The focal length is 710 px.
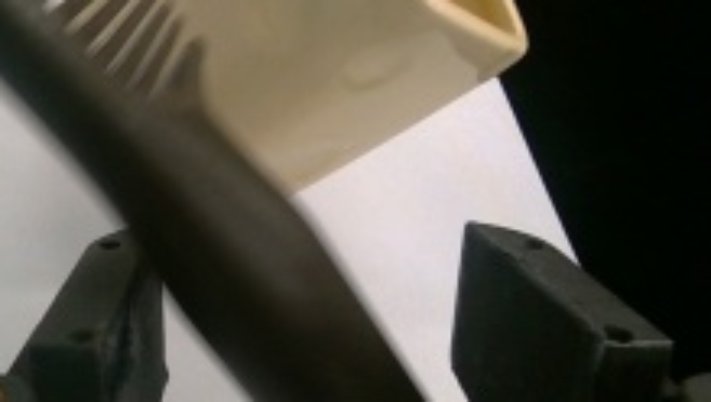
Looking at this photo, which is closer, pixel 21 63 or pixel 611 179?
pixel 21 63

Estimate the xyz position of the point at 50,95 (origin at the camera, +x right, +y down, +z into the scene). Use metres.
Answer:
(-0.035, -0.012, 0.077)

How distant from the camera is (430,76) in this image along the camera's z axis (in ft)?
0.64

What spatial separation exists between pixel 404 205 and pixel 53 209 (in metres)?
0.22

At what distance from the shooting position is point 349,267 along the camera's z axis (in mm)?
311

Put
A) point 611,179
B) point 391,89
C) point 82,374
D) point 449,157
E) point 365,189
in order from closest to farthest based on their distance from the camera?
point 82,374 → point 391,89 → point 365,189 → point 449,157 → point 611,179

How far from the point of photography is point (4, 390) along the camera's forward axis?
66 millimetres

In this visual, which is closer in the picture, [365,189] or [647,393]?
[647,393]

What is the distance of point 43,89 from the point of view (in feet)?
0.25

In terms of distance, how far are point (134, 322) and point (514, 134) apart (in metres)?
0.52

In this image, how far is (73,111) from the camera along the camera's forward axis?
0.08 m

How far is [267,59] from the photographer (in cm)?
17.9

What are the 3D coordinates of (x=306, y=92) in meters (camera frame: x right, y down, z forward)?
(-0.013, -0.027, 0.182)

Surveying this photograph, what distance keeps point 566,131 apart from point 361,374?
4.005 ft

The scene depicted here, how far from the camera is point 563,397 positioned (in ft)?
0.29

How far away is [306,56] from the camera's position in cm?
17.6

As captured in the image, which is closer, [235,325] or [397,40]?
[235,325]

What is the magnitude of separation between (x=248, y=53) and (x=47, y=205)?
0.238 ft

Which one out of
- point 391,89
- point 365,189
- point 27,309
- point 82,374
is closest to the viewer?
point 82,374

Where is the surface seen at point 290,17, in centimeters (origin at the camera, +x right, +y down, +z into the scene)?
(-1.6, -4.4, 17.4)

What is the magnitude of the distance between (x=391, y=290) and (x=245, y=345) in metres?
0.25

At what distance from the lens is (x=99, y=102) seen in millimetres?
79

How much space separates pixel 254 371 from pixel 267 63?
112 millimetres
